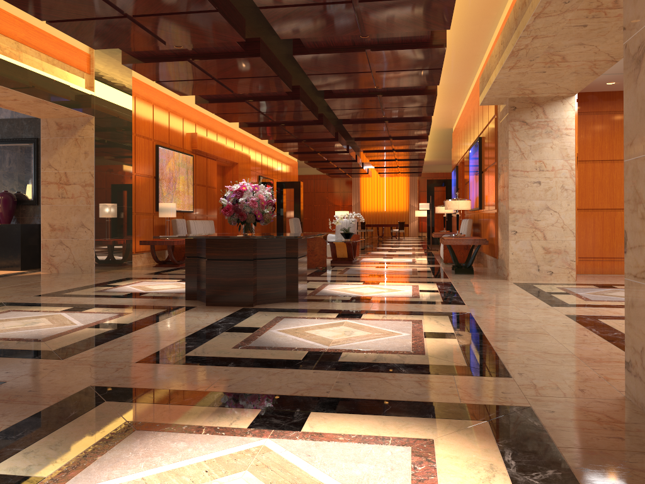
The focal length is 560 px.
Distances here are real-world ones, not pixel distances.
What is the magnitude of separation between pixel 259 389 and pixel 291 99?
865 cm

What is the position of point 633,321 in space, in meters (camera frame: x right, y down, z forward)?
(1.52, 0.50, 2.73)

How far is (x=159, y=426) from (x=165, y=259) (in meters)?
9.40

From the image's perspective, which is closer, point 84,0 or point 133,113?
point 84,0

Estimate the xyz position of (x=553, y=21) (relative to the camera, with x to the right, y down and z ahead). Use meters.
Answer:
(2.13, -1.83, 5.16)

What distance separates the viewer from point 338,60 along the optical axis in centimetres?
827

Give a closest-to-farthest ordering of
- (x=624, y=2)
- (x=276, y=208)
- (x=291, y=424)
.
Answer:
1. (x=291, y=424)
2. (x=624, y=2)
3. (x=276, y=208)

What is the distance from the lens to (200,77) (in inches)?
363

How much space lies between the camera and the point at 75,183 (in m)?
9.81

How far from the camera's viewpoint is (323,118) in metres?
13.9

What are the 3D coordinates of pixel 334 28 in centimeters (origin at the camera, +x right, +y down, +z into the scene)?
(14, -237, 689)

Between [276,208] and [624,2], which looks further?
[276,208]

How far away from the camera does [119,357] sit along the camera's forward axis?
367cm

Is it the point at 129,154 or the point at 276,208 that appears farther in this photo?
the point at 276,208

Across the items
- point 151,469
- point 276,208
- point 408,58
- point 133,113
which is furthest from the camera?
point 276,208

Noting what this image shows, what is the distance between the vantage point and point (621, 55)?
246 inches

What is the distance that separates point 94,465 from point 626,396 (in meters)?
2.50

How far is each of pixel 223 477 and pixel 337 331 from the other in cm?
263

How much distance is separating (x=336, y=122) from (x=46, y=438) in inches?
659

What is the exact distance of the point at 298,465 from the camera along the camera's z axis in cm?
204

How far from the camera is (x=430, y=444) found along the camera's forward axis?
87.6 inches

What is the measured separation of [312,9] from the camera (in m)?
6.30

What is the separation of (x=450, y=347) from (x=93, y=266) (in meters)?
7.60
